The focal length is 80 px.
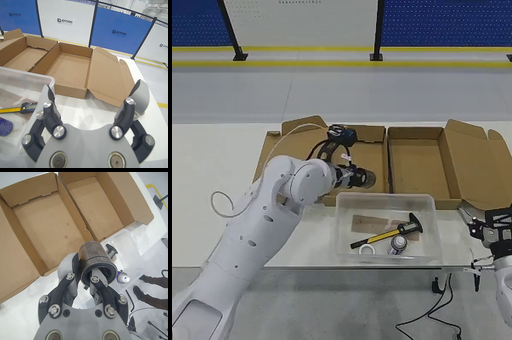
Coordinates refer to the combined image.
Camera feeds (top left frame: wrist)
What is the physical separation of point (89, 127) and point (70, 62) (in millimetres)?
350

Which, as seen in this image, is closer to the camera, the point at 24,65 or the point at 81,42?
the point at 24,65

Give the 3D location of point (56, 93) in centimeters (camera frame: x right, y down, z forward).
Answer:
(-10.5, 3.6, 30.2)

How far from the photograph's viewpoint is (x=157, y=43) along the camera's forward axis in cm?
187.3

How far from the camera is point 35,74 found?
240 millimetres

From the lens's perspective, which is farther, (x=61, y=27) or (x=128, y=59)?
(x=61, y=27)

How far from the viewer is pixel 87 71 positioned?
1.355ft

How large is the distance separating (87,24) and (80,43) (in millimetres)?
555

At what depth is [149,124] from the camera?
0.27 metres

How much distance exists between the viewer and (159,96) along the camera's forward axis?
4.451ft

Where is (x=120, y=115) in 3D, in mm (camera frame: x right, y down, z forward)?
(36, 32, 75)

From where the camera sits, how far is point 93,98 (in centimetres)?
31.4

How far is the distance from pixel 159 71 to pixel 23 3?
4.13 meters

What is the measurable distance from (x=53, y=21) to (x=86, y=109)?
2634 mm

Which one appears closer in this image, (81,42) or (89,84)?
(89,84)

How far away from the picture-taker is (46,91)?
9.8cm

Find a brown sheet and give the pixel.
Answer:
(5,97)

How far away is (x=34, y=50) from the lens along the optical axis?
1.592ft
